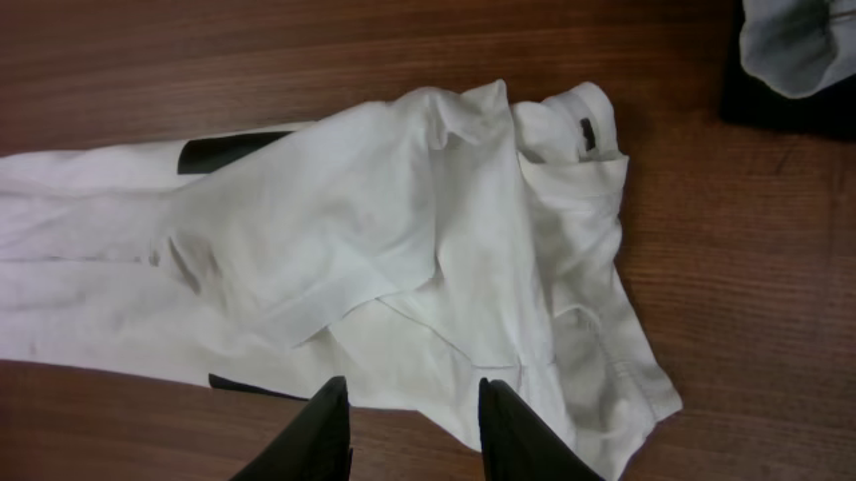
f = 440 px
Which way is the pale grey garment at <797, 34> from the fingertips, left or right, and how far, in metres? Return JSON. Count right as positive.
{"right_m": 0.125}
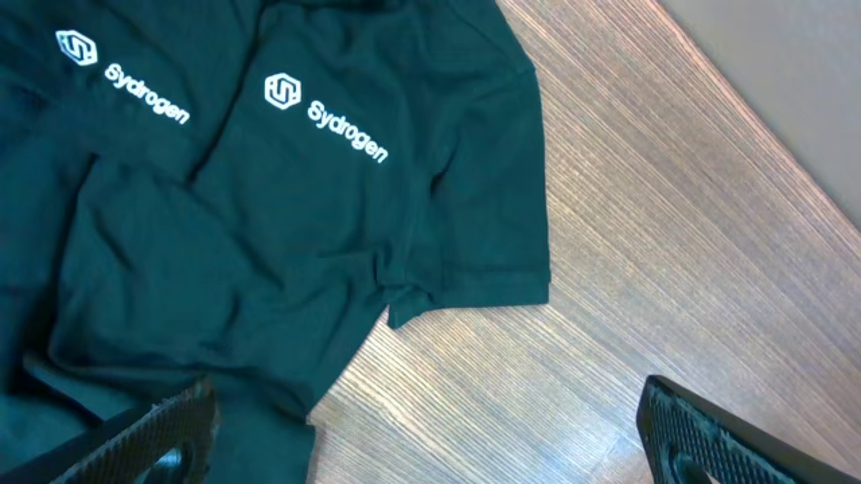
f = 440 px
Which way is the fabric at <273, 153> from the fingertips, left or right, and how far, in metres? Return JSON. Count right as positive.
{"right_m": -0.101}
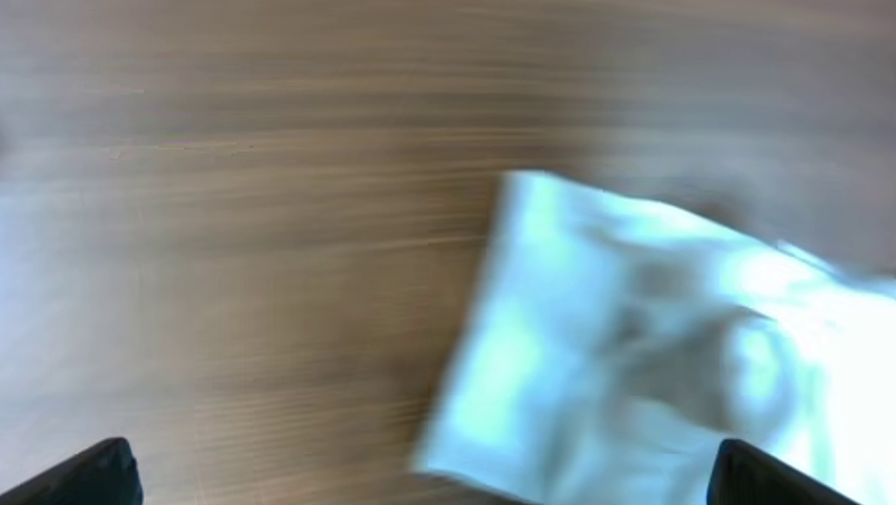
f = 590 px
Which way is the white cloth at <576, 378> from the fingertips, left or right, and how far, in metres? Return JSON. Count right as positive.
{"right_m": 0.063}
